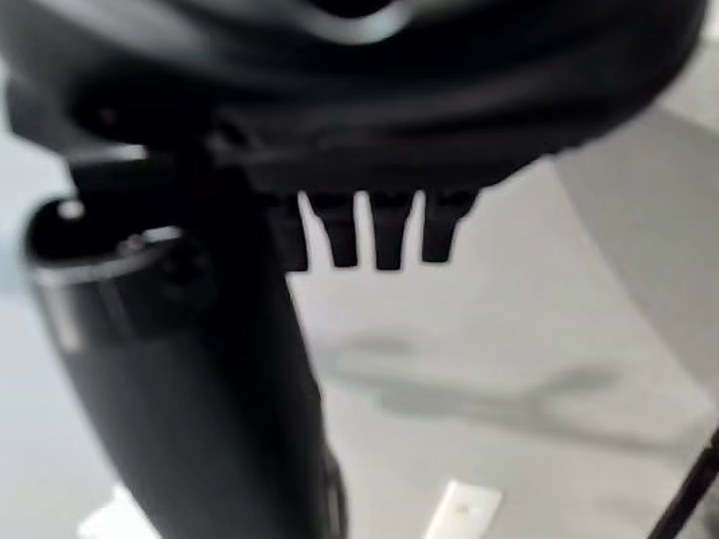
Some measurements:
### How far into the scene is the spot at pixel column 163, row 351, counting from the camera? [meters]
0.071

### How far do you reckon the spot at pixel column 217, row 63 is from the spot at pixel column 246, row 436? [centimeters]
6.7

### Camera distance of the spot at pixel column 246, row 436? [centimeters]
8.3

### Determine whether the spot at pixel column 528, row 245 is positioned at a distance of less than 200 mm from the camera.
no

